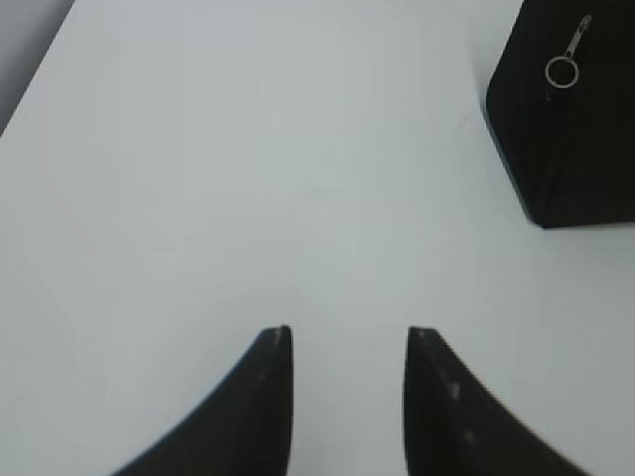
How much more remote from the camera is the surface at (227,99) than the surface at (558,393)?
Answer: ~0.182 metres.
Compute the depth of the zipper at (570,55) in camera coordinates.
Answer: ~0.374 metres.
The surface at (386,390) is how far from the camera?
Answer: ~0.365 metres.
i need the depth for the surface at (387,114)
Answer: ~0.525 metres.
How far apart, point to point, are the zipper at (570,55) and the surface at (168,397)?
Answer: ~0.330 metres.
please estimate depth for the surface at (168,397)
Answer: ~0.367 metres.
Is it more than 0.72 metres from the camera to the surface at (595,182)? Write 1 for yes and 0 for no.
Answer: 0
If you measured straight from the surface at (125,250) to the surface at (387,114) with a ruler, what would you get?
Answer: ~0.251 metres.
